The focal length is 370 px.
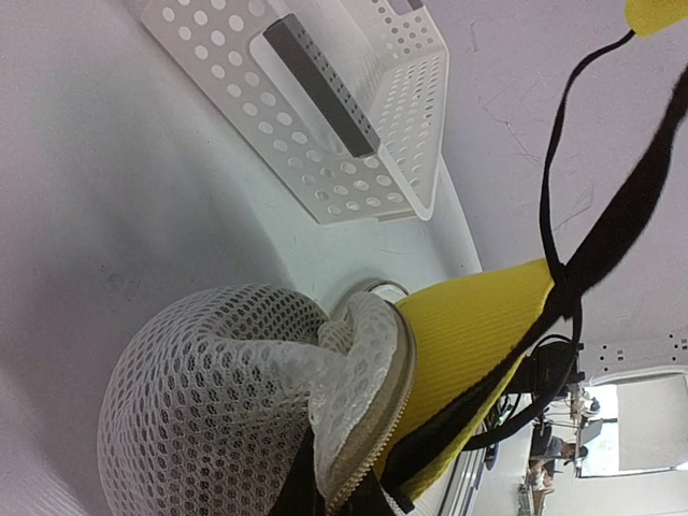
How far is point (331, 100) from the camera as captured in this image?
0.527 ft

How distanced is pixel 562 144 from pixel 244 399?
1.872 feet

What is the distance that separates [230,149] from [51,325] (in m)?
0.140

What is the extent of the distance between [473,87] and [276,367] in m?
0.519

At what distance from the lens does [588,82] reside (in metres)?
0.405

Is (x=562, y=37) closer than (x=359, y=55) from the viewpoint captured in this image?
No

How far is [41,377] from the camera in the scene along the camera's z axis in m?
0.108

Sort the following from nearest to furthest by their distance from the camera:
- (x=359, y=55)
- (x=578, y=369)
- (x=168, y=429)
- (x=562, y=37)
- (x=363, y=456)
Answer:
1. (x=363, y=456)
2. (x=168, y=429)
3. (x=359, y=55)
4. (x=562, y=37)
5. (x=578, y=369)

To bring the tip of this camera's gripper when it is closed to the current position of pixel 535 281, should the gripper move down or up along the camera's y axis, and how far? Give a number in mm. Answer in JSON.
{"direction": "up", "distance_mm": 44}

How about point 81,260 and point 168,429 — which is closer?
point 168,429

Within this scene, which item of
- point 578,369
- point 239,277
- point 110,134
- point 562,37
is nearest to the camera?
point 110,134

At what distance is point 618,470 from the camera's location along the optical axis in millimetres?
3065

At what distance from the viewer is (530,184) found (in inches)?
20.96

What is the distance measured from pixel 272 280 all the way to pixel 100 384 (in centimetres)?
11.9

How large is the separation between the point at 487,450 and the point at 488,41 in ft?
2.039

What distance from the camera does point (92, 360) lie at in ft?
0.419

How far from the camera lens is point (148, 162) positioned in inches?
6.46

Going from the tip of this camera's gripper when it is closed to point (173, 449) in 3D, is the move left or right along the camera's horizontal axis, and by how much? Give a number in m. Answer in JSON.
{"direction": "left", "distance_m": 0.051}

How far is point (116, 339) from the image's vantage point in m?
0.138

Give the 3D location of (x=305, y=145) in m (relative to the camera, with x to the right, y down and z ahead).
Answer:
(-0.017, -0.061, 0.204)

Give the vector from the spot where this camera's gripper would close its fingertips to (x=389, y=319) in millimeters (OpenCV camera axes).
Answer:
(16, -34, 4)

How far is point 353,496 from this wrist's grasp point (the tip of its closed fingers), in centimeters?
3.3

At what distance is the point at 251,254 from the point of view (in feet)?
0.691

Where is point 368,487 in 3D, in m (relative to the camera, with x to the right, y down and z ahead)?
(0.007, 0.047, 0.063)

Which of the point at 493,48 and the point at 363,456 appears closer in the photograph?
the point at 363,456

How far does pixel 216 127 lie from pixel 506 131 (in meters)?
0.460

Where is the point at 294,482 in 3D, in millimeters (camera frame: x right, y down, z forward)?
(-8, 47, 65)
